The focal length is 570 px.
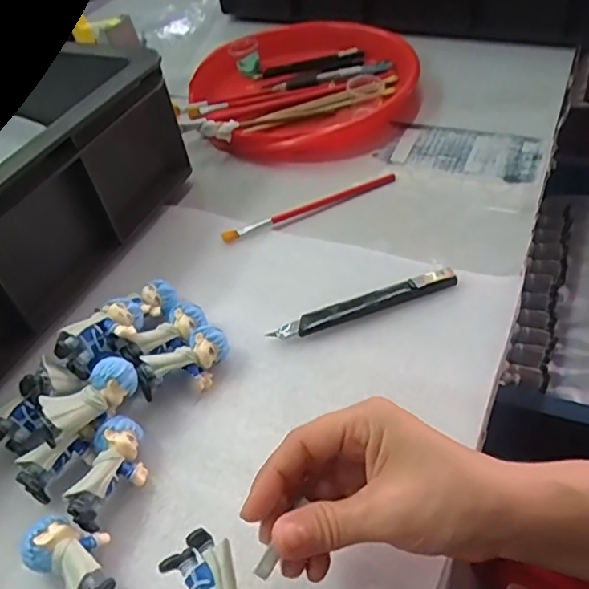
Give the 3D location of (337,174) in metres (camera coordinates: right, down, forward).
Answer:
(0.042, -0.116, 0.556)

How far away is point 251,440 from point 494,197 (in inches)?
11.87

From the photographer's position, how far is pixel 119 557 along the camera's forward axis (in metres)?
0.310

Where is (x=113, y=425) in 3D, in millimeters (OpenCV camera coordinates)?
(-107, 77, 338)

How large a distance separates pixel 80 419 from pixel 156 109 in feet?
0.942

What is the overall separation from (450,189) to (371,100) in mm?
165

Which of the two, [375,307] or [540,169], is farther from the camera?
[540,169]

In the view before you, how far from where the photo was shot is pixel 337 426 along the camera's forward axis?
259mm

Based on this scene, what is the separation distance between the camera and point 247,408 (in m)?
0.369

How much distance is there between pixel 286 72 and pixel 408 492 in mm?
572

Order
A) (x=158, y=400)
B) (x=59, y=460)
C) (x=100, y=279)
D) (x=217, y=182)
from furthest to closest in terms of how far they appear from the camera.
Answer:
(x=217, y=182)
(x=100, y=279)
(x=158, y=400)
(x=59, y=460)

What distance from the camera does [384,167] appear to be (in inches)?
21.51

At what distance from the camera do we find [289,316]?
1.371 feet

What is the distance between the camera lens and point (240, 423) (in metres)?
0.362

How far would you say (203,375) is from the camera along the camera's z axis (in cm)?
38.1

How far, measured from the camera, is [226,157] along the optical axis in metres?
0.597

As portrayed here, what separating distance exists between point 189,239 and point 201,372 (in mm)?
155

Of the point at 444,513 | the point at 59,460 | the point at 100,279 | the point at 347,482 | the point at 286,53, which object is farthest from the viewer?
the point at 286,53

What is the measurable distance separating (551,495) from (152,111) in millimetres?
421

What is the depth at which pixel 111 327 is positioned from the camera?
1.213ft

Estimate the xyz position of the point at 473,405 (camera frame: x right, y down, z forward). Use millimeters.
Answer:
(110, 68, 352)

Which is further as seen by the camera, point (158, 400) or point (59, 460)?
point (158, 400)

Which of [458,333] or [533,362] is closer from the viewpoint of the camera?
[458,333]
